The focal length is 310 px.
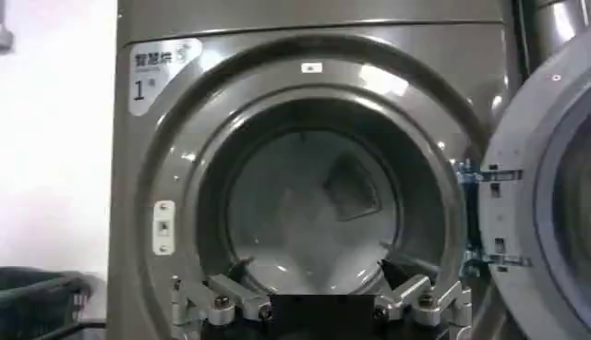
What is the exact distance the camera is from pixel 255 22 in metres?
0.211

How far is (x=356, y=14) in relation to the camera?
207 millimetres

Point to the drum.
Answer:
[314,217]

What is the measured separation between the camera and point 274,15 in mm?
211

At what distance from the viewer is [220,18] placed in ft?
0.701
